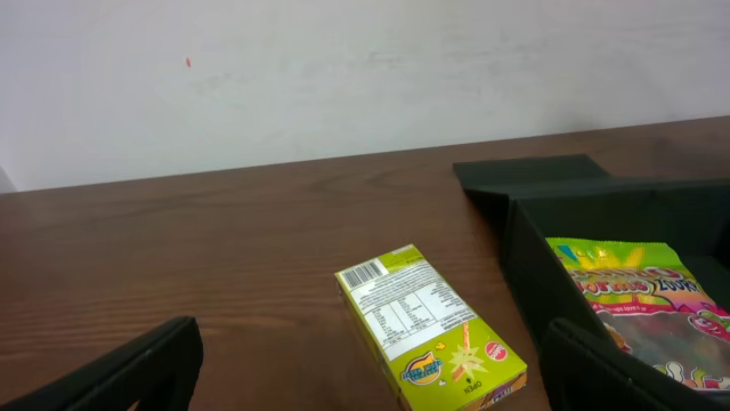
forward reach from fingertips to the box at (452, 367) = 10 cm
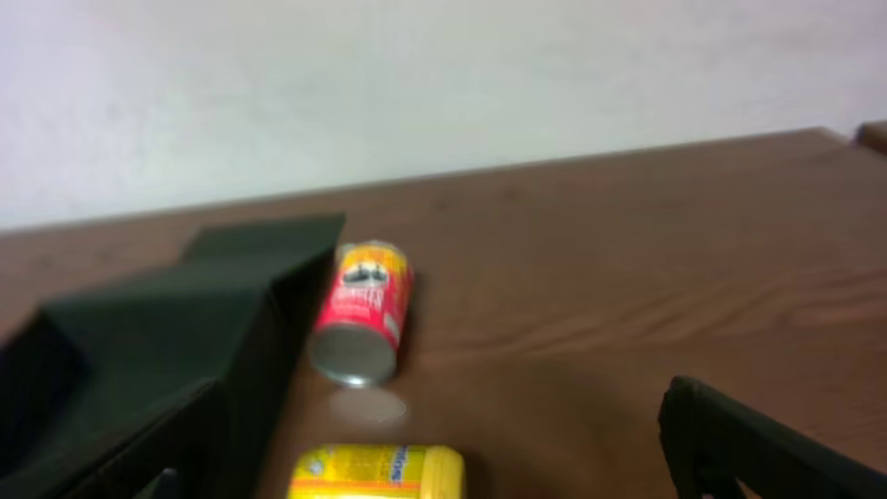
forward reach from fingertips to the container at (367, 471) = 10 cm
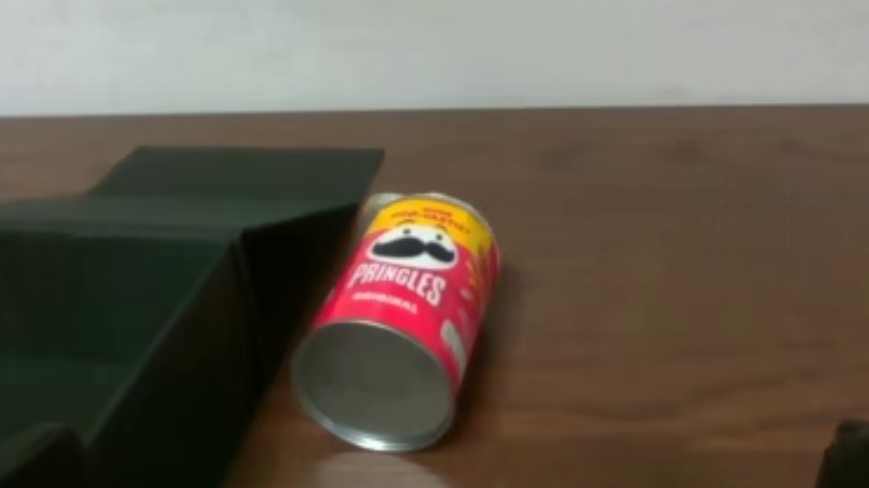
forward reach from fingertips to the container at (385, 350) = 17 cm
